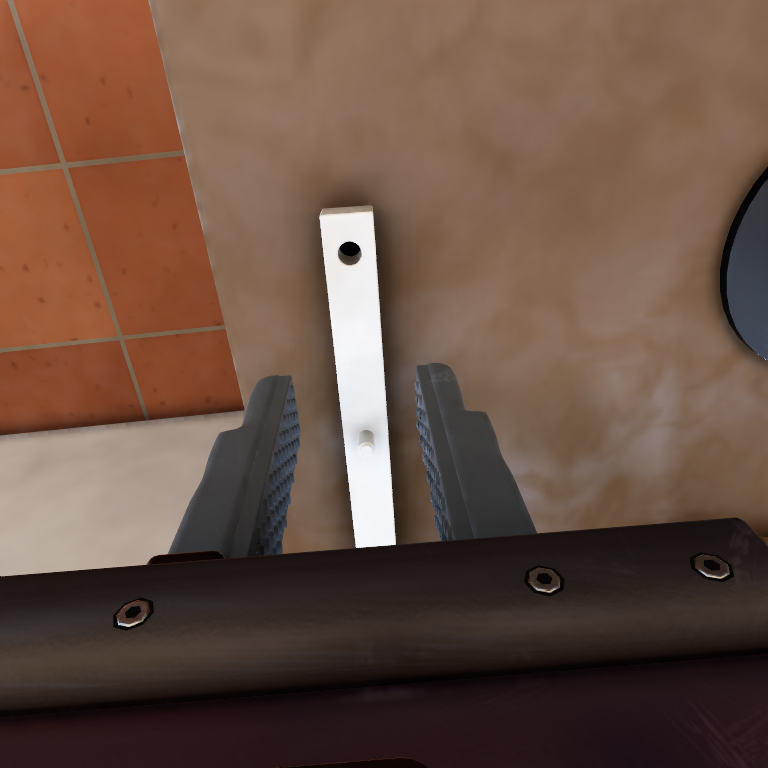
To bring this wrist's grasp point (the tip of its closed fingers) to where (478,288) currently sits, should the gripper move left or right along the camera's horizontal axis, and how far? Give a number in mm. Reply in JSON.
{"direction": "right", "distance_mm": 40}

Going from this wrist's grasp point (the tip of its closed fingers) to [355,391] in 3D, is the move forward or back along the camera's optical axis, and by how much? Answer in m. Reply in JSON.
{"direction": "forward", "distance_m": 0.029}

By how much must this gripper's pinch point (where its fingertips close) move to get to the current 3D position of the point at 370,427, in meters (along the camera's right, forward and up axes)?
(0.003, 0.036, -0.011)

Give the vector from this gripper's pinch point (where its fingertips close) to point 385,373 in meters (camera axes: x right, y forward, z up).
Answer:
(0.009, 0.040, 0.008)

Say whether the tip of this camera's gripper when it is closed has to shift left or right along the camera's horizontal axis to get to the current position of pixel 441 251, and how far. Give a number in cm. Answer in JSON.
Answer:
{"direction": "right", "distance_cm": 2.7}

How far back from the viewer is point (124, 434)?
1.02 meters

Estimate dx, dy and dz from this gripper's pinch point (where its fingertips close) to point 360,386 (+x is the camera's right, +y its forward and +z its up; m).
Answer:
(0.000, 0.028, 0.004)

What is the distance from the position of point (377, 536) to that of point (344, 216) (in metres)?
0.12

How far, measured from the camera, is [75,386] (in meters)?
1.03

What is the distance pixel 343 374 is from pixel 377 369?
0.46 inches

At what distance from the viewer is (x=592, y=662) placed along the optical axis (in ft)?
0.20

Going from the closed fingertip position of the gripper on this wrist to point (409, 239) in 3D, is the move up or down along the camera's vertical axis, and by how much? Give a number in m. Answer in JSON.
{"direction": "up", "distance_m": 0.052}

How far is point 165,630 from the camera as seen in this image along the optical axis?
66 millimetres

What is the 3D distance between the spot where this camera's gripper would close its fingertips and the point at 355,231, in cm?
5.1

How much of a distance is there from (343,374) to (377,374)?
1.2 cm

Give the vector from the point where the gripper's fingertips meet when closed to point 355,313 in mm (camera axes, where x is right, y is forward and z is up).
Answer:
(-1, 17, 27)

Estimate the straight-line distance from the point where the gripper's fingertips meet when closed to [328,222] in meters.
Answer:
0.05

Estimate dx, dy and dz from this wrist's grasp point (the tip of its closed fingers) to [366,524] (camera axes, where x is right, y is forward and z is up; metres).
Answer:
(0.001, 0.055, -0.050)

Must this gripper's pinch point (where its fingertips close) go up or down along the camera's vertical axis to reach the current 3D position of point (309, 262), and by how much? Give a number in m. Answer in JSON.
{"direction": "up", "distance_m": 0.045}

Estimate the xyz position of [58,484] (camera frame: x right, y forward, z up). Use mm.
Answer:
(-519, 896, -160)
